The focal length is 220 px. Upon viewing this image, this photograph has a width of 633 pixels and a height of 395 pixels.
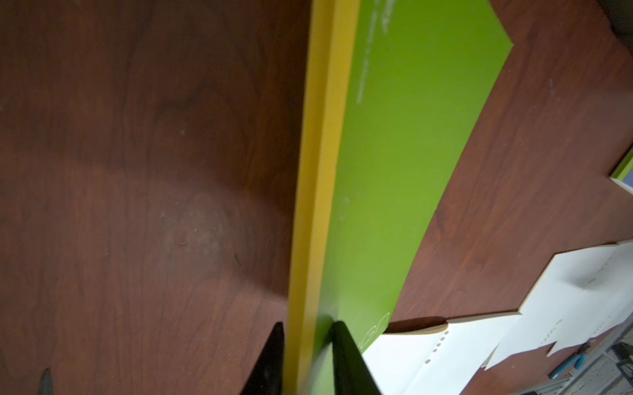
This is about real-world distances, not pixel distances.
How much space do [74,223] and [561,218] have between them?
405 millimetres

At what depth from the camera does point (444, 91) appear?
0.11m

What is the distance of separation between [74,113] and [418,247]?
0.22 meters

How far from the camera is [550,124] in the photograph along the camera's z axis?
0.17m

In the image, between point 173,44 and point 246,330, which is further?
point 246,330

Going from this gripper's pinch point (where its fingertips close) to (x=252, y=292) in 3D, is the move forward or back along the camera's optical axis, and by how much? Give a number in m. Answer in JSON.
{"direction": "forward", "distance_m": 0.062}

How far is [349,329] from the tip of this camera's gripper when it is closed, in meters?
0.06

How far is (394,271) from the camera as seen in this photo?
17.1 cm

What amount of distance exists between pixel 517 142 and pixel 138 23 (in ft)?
0.79

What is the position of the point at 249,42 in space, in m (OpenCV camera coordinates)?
(-0.027, -0.063, 0.094)

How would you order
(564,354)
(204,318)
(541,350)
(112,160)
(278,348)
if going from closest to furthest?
(278,348) → (112,160) → (204,318) → (541,350) → (564,354)

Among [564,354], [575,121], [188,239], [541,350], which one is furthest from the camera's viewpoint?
[564,354]

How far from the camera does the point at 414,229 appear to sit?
0.16 metres

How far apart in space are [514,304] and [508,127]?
0.26 meters

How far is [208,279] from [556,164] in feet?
0.98

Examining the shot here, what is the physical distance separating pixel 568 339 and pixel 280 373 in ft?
2.25

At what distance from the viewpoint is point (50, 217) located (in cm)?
9.9

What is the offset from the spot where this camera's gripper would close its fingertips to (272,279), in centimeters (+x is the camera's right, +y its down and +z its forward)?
(-2.8, 0.1, 6.0)

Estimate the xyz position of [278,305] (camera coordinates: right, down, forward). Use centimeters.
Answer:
(-2.6, 7.5, 17.0)

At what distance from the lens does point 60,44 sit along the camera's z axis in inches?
3.09

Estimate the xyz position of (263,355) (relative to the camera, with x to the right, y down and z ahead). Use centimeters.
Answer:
(-1.6, 4.8, 7.3)

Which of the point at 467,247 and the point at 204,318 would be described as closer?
the point at 204,318

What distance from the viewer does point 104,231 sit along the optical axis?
0.11 metres

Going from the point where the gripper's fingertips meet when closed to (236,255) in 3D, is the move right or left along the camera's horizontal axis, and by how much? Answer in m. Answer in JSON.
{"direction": "left", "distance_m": 0.048}

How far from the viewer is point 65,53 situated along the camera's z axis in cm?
8.0

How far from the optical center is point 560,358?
0.51m

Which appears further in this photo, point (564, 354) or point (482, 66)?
point (564, 354)
